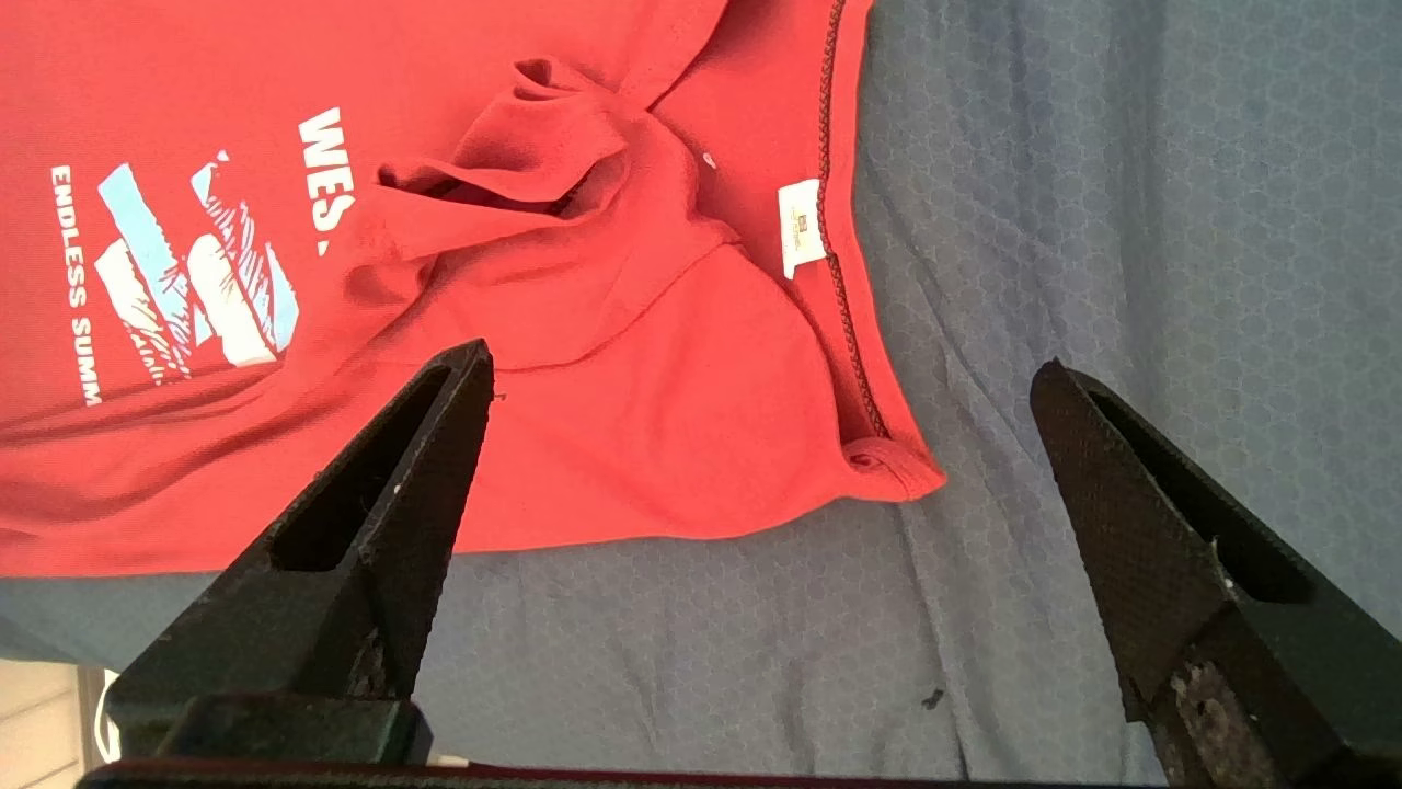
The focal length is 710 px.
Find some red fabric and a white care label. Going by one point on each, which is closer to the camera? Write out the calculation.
Red fabric: pixel (542, 231), depth ≈ 26.1 cm
White care label: pixel (801, 239), depth ≈ 22.8 cm
Compare the depths: 22.8 < 26.1
Answer: white care label
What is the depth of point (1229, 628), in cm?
7.1
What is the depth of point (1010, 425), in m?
0.221
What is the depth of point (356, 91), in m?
0.285
